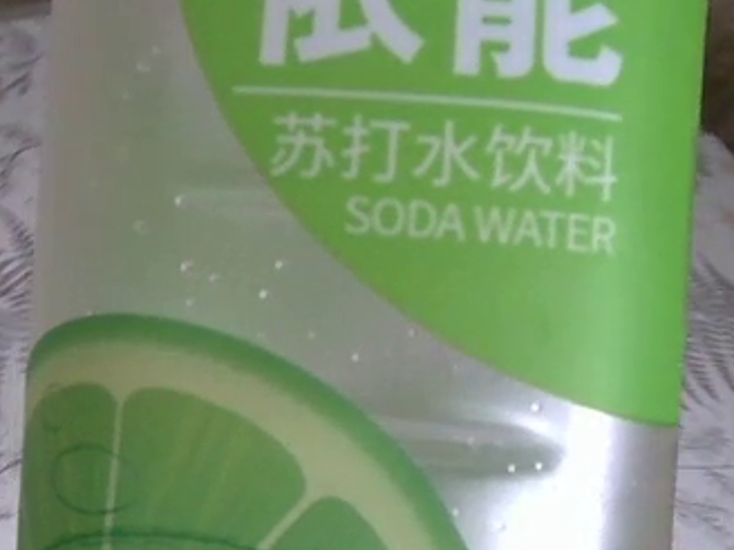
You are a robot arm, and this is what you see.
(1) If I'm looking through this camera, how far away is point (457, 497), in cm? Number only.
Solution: 5.7
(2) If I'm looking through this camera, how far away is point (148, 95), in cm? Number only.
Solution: 6.1
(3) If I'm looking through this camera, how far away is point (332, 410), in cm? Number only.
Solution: 5.7
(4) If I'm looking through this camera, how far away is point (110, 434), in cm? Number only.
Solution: 5.9
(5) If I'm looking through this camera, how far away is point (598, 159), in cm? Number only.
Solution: 6.1
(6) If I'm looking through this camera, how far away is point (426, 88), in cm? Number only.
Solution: 5.9
